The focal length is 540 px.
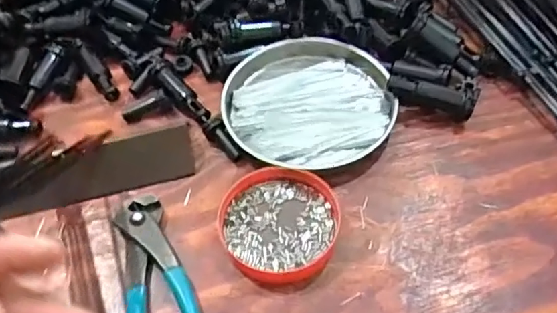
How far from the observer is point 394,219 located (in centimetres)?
37.3

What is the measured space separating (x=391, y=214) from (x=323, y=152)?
0.070m

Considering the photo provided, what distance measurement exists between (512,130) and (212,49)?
0.253m

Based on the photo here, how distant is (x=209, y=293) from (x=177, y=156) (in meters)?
0.109

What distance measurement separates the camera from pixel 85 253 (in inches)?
14.51

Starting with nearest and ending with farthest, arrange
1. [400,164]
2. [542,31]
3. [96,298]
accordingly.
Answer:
[96,298]
[400,164]
[542,31]

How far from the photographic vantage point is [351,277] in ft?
1.137

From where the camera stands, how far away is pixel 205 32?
48.7 centimetres

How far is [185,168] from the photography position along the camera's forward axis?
0.403 m

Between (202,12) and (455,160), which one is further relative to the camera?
(202,12)

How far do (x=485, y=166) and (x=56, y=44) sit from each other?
370 mm

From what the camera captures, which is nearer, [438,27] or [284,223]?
[284,223]

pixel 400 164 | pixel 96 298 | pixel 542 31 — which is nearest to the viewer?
pixel 96 298

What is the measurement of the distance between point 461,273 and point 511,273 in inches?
1.25

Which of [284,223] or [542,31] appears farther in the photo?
[542,31]

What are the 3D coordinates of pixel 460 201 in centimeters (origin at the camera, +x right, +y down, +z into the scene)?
(13.0, 3.2, 38.3)

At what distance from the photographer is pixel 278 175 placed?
38.2 cm

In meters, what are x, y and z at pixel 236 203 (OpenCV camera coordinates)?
(-0.030, 0.033, 0.380)

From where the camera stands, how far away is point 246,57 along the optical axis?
45.3 centimetres

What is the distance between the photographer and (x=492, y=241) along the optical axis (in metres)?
0.363

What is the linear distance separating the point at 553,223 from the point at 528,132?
81mm

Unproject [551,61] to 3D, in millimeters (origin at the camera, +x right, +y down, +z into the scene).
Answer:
(221, -77, 434)

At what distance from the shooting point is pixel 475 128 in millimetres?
421
